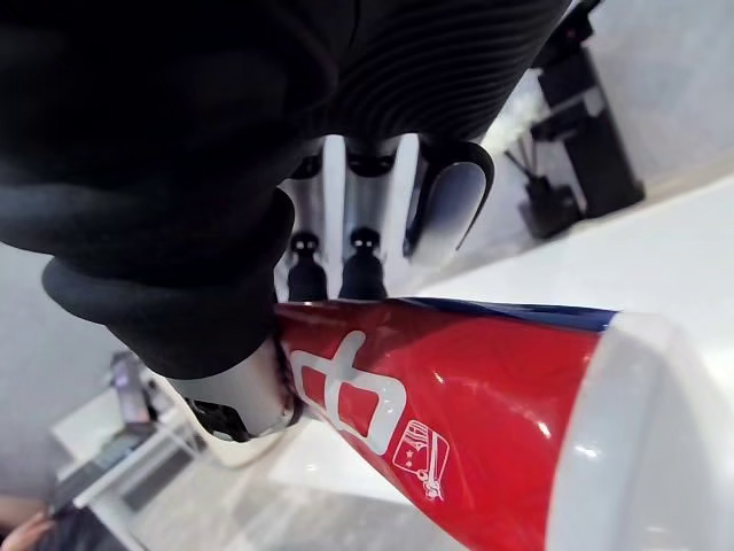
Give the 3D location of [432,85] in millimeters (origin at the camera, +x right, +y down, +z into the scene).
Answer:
(16, -42, 72)

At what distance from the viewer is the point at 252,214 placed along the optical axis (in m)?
0.063

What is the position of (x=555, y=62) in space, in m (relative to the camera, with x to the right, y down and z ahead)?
(0.208, -0.232, 0.358)

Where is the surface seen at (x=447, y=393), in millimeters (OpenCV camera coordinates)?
(18, 21, 68)

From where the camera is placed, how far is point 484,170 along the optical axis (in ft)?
0.321

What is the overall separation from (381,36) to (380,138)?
0.099ft

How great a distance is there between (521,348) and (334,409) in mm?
48

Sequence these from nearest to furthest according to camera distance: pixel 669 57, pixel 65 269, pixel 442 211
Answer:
pixel 65 269 → pixel 442 211 → pixel 669 57

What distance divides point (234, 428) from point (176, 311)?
0.177 ft

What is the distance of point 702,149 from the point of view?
0.361m

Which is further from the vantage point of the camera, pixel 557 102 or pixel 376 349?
pixel 557 102

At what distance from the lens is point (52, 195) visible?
4.6 centimetres

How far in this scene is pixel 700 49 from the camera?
0.329m

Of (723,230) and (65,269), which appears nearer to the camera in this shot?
(65,269)

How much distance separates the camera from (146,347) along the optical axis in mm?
76

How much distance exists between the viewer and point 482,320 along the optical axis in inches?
2.91

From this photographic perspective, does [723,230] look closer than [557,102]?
Yes

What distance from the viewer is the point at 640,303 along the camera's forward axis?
326mm

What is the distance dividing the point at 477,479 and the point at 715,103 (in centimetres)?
49.6

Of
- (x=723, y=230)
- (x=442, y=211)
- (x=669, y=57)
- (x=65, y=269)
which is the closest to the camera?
(x=65, y=269)

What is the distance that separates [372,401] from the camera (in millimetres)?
79

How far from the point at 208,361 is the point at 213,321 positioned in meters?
0.015

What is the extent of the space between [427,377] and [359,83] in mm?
62
